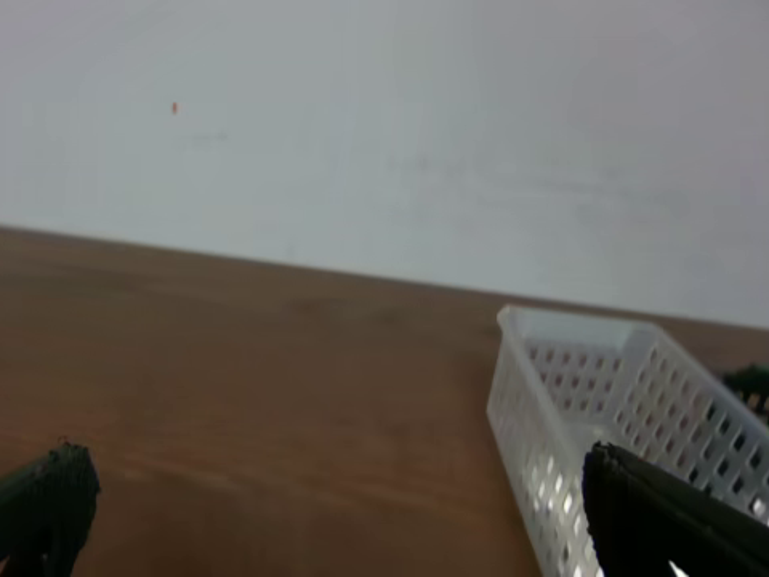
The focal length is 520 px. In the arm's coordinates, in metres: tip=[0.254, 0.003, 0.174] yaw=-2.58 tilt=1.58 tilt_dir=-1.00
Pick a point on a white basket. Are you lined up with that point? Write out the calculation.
White basket: at (598, 382)
Spot straight below the gripper: below the image
Offset right in the image ~ 0.234 m
Offset up in the image ~ 0.274 m
Image right, in the arm's axes = (cos(yaw), sin(yaw)) = (cos(-2.58), sin(-2.58)) = (-0.846, -0.533)
Image up, in the arm's axes = (-sin(yaw), cos(yaw)) = (0.533, -0.846)
Move = offset right * image right + offset up * image up = 0.234 * (-0.846, -0.533) + 0.274 * (0.533, -0.846) = (-0.052, -0.357) m
Goal = tip + move = (0.254, 0.003) + (-0.052, -0.357) = (0.202, -0.354) m
Length of the move = sqrt((-0.052)**2 + (-0.357)**2) = 0.361 m
Lined up (within 0.02 m)? 0.361 >= 0.02, so no
